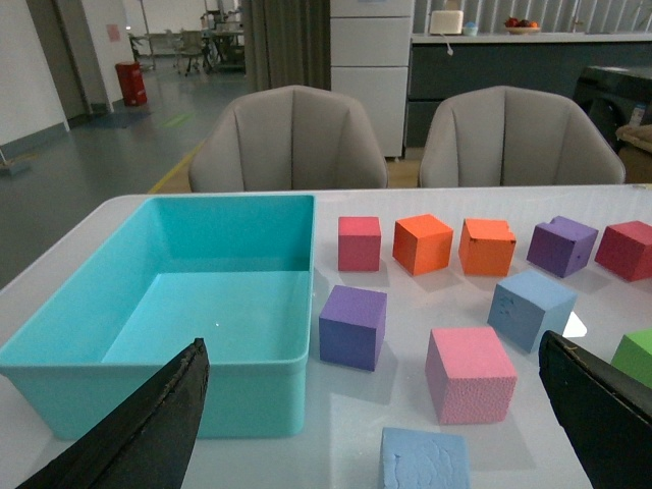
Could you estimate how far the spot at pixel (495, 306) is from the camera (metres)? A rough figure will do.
0.46

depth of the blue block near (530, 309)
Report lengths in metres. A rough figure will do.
0.42

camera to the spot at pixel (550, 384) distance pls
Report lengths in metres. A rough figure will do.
0.10

